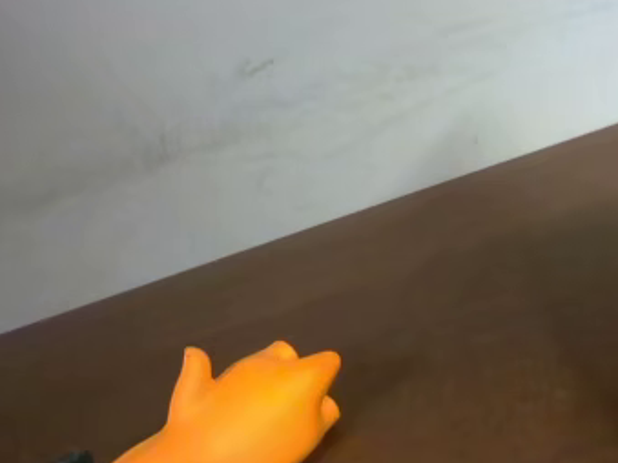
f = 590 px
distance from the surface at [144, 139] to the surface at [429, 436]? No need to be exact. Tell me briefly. Best guess: 42 centimeters.
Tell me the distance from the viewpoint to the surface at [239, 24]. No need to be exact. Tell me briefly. The depth is 57 centimeters.
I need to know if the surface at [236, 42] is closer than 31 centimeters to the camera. no
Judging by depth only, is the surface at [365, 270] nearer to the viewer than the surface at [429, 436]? no
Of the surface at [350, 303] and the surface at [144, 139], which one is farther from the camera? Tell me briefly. The more distant is the surface at [144, 139].
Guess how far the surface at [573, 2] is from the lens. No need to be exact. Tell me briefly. The surface at [573, 2] sits about 55 centimeters away.
